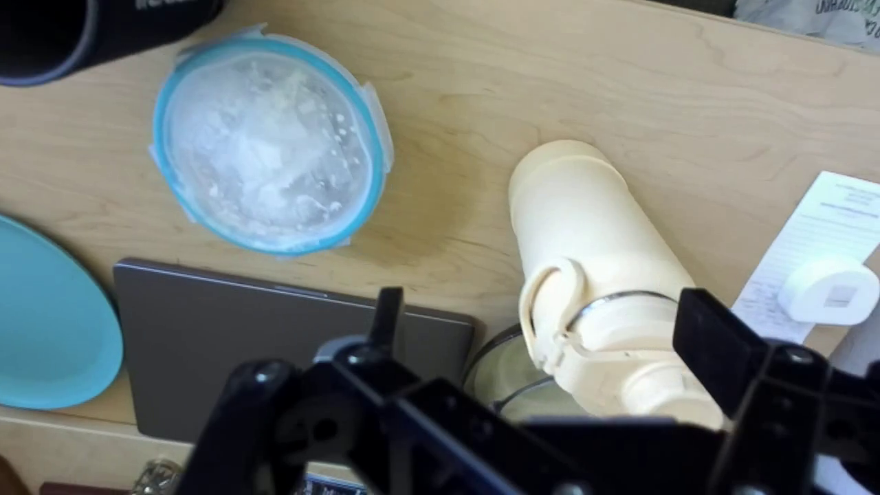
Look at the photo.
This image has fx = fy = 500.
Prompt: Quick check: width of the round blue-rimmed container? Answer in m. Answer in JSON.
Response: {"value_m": 0.161}

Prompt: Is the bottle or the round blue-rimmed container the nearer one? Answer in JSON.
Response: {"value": "bottle"}

